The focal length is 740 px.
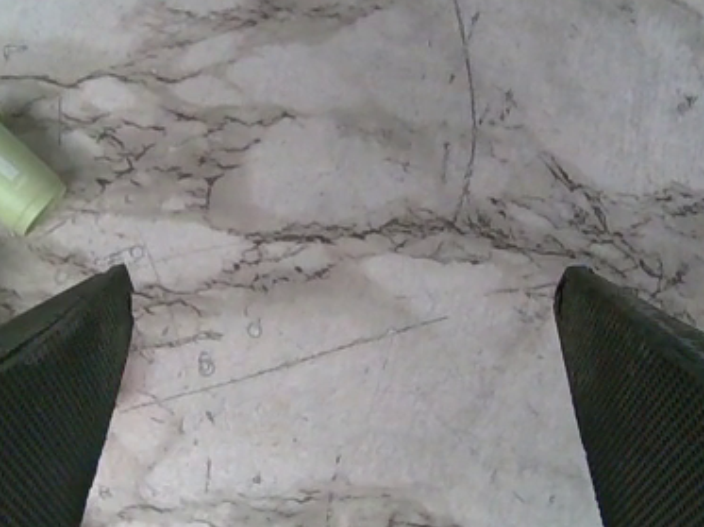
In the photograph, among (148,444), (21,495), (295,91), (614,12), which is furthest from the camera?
(614,12)

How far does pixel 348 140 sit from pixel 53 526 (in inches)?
8.24

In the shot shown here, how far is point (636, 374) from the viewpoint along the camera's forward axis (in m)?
0.110

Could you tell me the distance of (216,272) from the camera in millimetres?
286

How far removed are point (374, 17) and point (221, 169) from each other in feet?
0.298

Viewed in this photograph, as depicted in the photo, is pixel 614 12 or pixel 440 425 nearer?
pixel 440 425

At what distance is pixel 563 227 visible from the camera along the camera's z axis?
306mm

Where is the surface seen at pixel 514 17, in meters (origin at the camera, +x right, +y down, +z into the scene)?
(0.070, -0.106, 0.313)

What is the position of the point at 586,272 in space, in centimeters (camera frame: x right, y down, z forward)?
(4.4, 0.2, 14.1)

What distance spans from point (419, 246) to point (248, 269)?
2.69 inches

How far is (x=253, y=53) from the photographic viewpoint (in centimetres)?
29.7

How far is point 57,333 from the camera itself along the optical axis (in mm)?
112

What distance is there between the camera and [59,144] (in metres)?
0.284

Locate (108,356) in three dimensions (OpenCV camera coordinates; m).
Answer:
(-0.044, 0.017, 0.137)

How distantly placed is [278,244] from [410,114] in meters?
0.077

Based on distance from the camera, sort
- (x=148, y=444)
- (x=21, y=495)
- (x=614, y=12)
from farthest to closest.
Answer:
1. (x=614, y=12)
2. (x=148, y=444)
3. (x=21, y=495)

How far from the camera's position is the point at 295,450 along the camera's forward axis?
0.283m

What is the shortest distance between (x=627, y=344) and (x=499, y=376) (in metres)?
0.186

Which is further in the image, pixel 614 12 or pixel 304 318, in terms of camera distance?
pixel 614 12

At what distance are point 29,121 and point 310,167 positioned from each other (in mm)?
110

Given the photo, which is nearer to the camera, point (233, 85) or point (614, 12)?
point (233, 85)

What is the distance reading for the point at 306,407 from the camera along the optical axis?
11.24 inches

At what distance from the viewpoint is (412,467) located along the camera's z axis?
0.946 feet
